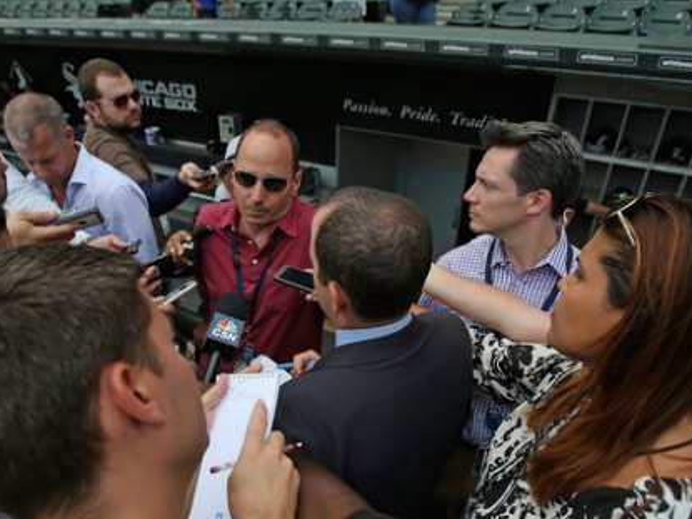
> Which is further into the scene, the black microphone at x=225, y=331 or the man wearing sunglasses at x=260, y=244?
The man wearing sunglasses
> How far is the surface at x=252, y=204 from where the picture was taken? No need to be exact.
Approximately 1.4 m
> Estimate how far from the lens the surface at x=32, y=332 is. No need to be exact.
Approximately 0.5 m
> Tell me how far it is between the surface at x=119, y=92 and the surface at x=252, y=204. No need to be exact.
Approximately 1.0 m
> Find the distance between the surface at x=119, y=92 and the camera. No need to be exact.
Approximately 2.0 m
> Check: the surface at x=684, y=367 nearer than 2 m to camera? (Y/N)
Y
